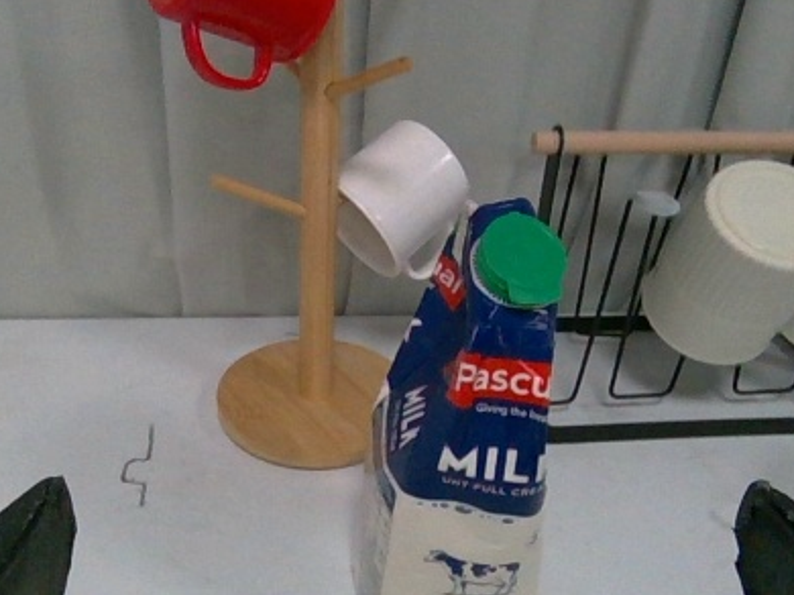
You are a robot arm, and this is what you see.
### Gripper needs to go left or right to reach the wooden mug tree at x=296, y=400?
left

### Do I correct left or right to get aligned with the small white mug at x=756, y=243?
right

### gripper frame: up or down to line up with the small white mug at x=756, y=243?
down

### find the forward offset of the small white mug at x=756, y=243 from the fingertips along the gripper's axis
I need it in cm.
approx. 29.9 cm

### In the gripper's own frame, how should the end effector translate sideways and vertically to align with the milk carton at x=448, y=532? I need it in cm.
4.3 cm to the right; 15.9 cm down

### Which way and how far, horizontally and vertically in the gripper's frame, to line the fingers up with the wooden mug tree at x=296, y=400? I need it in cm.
2.1 cm to the left; 23.7 cm down

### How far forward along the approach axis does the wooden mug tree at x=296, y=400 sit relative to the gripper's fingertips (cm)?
approx. 34.7 cm

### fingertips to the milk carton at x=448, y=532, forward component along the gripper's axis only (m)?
approx. 0.151 m

